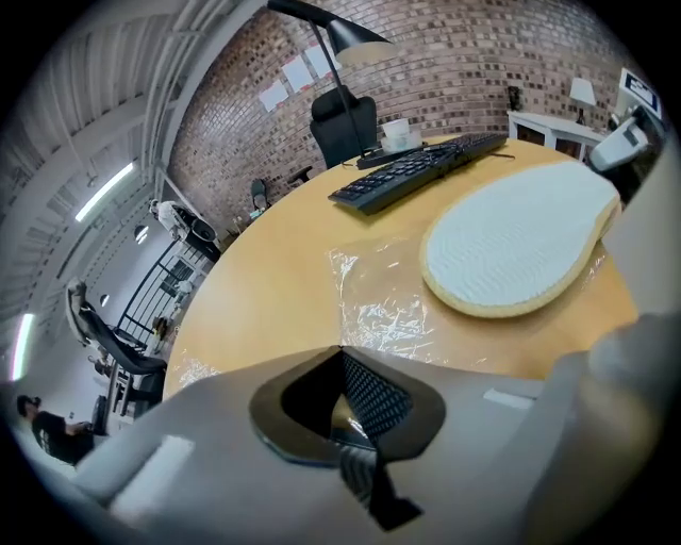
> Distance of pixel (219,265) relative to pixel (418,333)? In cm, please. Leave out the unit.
51.8
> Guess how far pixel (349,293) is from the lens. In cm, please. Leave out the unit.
15.0
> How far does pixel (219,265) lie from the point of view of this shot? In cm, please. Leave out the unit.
41.3
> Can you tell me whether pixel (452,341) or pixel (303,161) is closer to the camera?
pixel (452,341)
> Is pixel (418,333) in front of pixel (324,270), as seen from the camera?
yes
